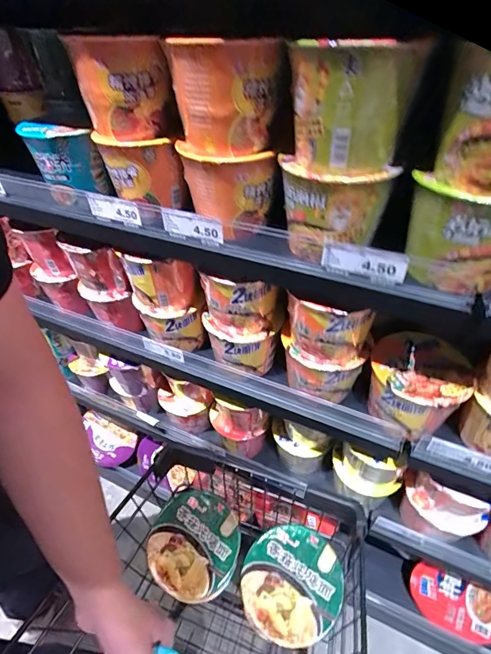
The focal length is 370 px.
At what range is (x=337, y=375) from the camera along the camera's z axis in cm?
54.0

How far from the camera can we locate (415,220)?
0.37 meters

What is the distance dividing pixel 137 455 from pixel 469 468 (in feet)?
2.81

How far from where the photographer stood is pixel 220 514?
1.802 feet

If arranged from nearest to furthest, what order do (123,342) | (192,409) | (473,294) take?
(473,294)
(123,342)
(192,409)

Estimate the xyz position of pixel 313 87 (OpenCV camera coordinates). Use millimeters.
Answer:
(60, -213, 326)

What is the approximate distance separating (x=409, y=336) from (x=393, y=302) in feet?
0.63

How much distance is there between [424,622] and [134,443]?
32.74 inches

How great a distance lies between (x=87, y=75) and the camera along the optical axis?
0.42 m

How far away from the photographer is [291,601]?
18.78 inches

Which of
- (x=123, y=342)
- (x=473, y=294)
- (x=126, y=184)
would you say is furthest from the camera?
(x=123, y=342)

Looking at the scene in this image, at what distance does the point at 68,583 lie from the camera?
1.202 feet

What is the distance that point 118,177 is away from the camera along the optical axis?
502mm

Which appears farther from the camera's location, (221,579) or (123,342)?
(123,342)

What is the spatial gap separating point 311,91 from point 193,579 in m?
0.60

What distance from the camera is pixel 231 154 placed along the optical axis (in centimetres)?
41.1

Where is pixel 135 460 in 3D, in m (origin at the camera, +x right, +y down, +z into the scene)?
(-0.320, 0.389, 1.074)

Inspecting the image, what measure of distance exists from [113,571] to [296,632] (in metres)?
0.25

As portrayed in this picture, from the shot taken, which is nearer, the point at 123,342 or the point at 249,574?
the point at 249,574

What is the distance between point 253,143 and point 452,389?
1.319ft

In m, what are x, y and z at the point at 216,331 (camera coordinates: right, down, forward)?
(-0.046, 0.007, 0.590)

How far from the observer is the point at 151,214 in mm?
499

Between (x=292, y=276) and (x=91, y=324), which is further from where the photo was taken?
(x=91, y=324)
